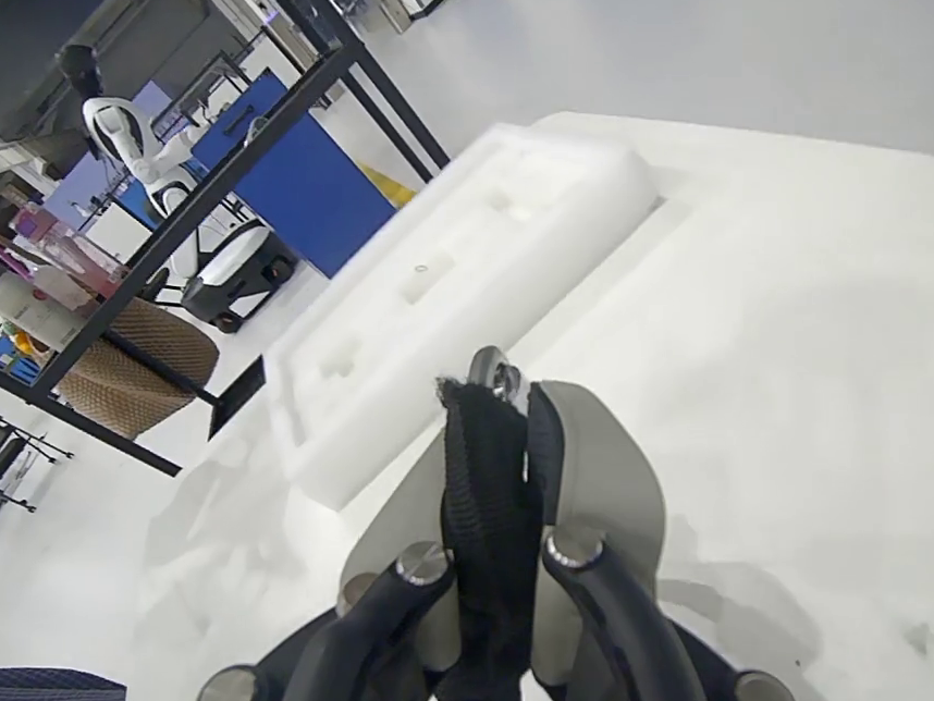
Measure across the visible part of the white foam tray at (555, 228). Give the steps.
Actual size ~ 29.6 cm
Edge pixels: (278, 447), (602, 140)
Size in the image = sqrt((602 - 278)**2 + (447 - 140)**2) = 446 px
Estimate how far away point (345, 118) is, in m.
4.005
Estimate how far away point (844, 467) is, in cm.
18.7
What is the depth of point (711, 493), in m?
0.212
